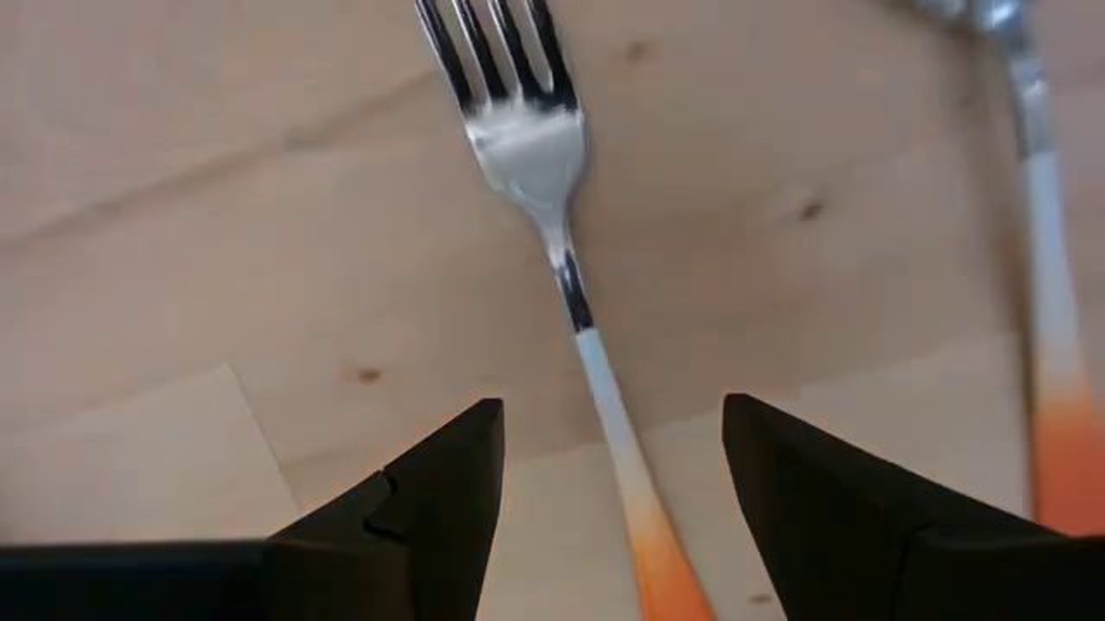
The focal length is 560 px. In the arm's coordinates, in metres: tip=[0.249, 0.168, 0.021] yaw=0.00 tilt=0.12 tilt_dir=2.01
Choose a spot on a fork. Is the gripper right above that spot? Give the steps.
Fork: pixel (524, 121)
Spot straight below the gripper: (605, 364)
Gap right in the image ~ -0.019 m
Gap up in the image ~ 0.057 m
Image right, in the arm's axes = (cos(yaw), sin(yaw)) = (cos(0.00), sin(0.00)) = (1.000, 0.000)
Image up, in the arm's axes = (-sin(yaw), cos(yaw)) = (0.000, 1.000)
Move = gap right * image right + gap up * image up = -0.019 * (1.000, 0.000) + 0.057 * (0.000, 1.000) = (-0.019, 0.057) m
Goal = tip + move = (0.249, 0.168) + (-0.019, 0.057) = (0.230, 0.225) m
Length of the move = sqrt((-0.019)**2 + 0.057**2) = 0.060 m
Lined up (within 0.02 m)? 0.060 >= 0.02, so no
